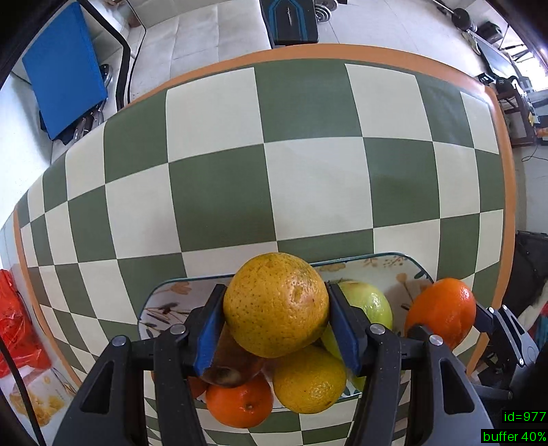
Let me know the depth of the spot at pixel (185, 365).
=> Around 6.0 cm.
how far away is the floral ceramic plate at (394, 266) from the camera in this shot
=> The depth is 14.0 cm.
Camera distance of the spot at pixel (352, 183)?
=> Looks like 15.1 cm.
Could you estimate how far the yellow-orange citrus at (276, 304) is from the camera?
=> Around 8.6 cm.
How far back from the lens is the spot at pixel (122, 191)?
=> Roughly 15.1 cm from the viewpoint.
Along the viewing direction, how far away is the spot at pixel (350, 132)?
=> About 14.4 cm from the camera.
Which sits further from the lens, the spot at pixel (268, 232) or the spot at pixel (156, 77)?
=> It's the spot at pixel (156, 77).
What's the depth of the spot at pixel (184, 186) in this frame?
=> The camera is 15.2 cm from the spot at pixel (184, 186).
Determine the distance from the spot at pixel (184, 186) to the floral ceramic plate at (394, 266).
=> Just about 17.3 cm.
